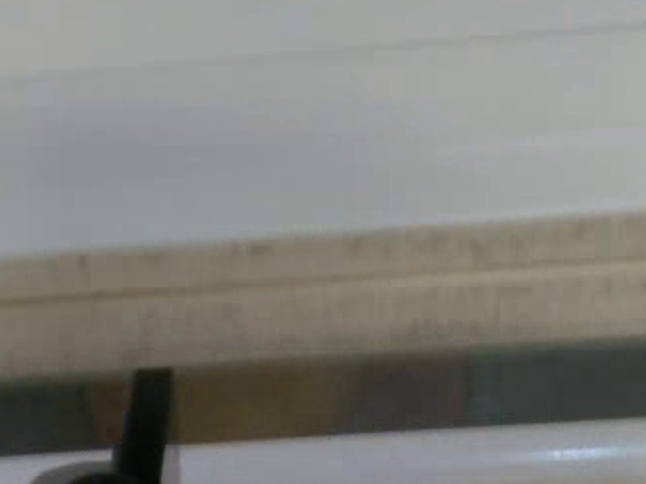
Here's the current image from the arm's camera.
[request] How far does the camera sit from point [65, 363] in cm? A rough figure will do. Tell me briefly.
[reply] Roughly 29cm.
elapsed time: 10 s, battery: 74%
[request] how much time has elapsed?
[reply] 10 s
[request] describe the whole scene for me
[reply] it's a blurry close-up of a smooth white surface with a grubby beige strip running along its lower edge. below that there's a dark gap with some brownish and grey-green colours, then a shiny white edge. a black piece sticks up at the bottom left.
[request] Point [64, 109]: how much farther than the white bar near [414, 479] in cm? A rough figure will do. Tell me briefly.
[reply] Close to 5cm.
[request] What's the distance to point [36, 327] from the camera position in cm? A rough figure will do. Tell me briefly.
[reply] Roughly 28cm.
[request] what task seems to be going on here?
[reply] can't tell, it's too close and blurry
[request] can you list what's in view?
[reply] white panel, grubby beige strip, white edge, black part at the bottom
